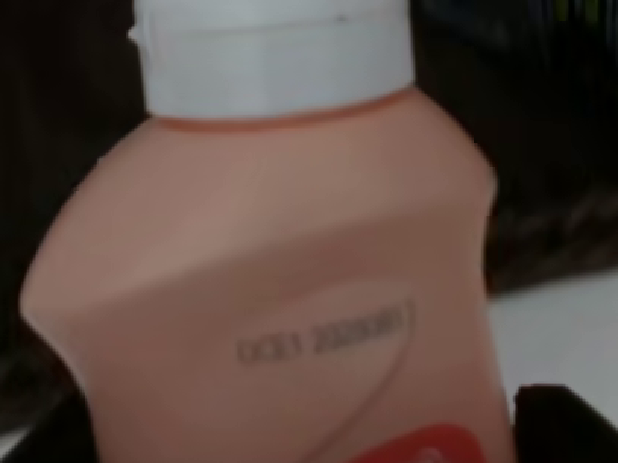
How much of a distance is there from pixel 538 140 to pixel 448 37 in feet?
0.155

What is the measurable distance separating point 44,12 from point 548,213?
0.182m

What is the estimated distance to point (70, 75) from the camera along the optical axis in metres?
0.306

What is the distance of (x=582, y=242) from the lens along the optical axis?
30.4cm

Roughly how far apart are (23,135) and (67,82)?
0.076 ft

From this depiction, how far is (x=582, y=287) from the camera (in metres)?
0.299

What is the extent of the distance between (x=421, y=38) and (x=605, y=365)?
12.3cm

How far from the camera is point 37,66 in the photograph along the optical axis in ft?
1.006

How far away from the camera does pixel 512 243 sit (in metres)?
0.302

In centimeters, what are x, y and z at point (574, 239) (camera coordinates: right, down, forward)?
(8.6, 0.2, 30.4)

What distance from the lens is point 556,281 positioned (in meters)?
0.300

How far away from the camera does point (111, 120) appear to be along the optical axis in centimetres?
30.4

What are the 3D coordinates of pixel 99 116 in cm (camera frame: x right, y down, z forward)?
(-7.0, -3.8, 30.4)

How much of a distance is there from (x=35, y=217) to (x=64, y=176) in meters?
0.016

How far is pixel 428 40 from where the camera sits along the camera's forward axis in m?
0.319

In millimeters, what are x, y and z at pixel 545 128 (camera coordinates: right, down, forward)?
(79, -35, 313)

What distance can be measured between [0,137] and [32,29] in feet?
0.129

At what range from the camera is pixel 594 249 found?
11.95 inches
